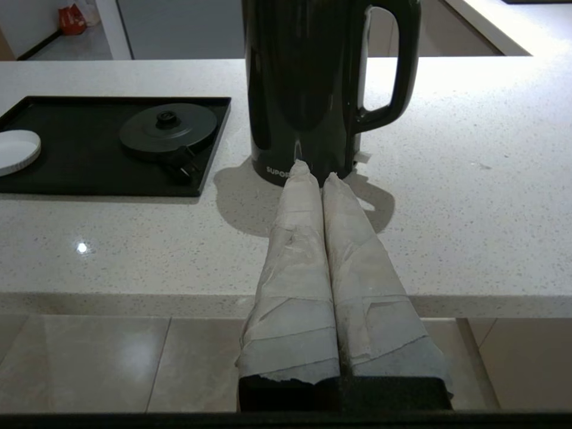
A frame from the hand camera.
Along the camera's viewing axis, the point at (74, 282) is 36.9 centimeters out.
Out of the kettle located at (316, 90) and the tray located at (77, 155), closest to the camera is the kettle.
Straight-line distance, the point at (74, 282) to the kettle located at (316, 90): 30.6 centimeters.
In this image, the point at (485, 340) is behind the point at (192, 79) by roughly 35.4 centimeters.
